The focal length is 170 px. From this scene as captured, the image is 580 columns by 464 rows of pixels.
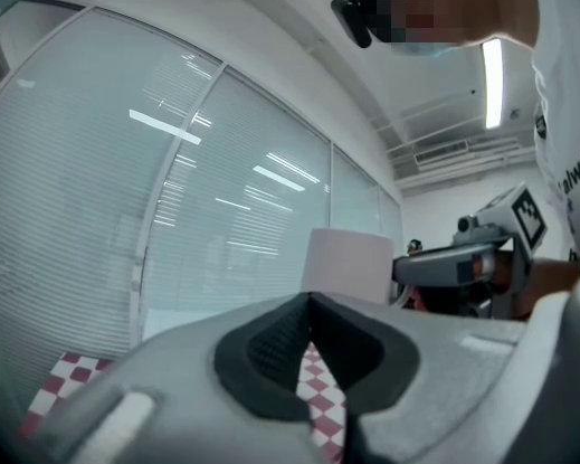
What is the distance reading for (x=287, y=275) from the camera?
116.7 cm

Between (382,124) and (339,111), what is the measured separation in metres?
1.344

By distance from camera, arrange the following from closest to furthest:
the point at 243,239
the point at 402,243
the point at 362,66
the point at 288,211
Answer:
the point at 243,239 < the point at 288,211 < the point at 362,66 < the point at 402,243

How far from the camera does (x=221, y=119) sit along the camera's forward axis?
0.896m

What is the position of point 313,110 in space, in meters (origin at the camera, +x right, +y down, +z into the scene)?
(0.241, -1.278, 1.490)

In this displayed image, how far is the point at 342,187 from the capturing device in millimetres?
1693

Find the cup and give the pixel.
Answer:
[346, 261]

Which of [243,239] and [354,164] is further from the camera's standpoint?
[354,164]

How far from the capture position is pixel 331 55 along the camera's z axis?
61.00 inches

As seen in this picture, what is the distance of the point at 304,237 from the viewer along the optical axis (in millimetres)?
1292

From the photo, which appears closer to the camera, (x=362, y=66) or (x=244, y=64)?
(x=244, y=64)

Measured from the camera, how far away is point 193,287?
2.594ft

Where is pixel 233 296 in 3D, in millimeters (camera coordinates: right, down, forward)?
(-321, 370, 917)

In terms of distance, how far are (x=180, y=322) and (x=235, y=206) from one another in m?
0.687

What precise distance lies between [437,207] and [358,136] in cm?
229.6

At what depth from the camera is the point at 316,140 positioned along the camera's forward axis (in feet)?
4.876

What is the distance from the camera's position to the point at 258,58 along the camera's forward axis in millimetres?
1067

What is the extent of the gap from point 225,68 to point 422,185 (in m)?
4.027
